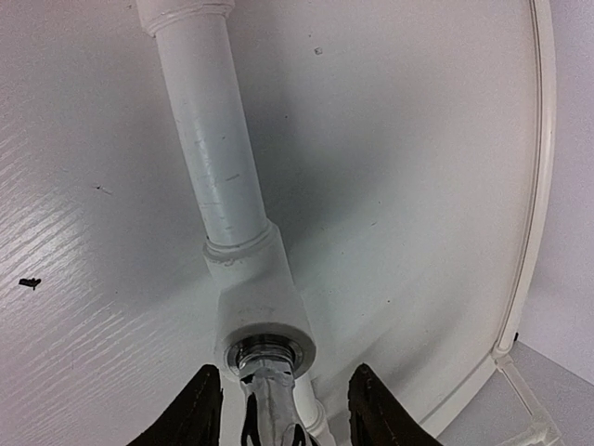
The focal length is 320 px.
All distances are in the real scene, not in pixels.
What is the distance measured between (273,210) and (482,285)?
31.7 centimetres

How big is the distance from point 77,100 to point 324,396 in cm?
25.7

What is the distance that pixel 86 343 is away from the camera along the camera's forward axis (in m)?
0.122

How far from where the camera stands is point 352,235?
186mm

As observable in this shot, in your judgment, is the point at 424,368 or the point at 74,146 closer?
the point at 74,146

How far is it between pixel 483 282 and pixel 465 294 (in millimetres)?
45

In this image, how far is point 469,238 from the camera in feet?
0.892

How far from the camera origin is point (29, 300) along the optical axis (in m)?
0.103

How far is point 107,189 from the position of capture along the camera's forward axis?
0.111m

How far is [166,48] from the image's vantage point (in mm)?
89

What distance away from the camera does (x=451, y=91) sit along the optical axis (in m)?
0.198

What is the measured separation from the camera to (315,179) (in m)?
0.160

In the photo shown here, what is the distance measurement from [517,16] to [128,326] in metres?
0.431

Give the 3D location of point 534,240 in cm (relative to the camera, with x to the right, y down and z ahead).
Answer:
(36.4, 3.4, 37.1)

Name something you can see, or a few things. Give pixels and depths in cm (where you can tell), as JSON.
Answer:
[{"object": "chrome water faucet", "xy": [269, 395]}, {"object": "white tee", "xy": [264, 302], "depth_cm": 11.5}]

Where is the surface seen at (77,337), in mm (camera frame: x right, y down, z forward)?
(-100, 57, 119)

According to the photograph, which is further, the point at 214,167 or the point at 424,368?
the point at 424,368
